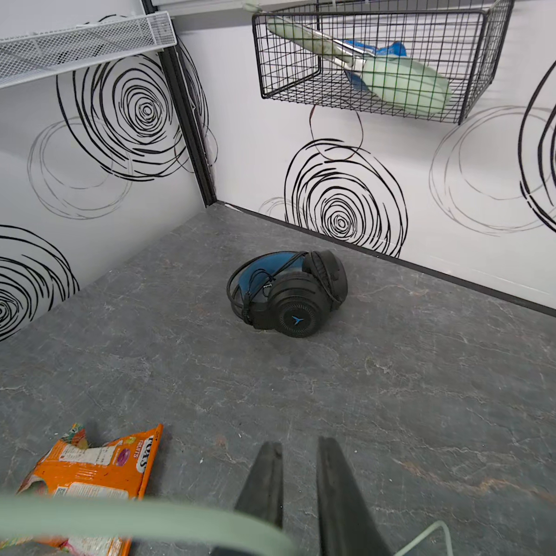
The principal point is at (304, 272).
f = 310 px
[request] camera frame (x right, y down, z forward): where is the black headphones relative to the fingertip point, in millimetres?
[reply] [-18, -22, 365]
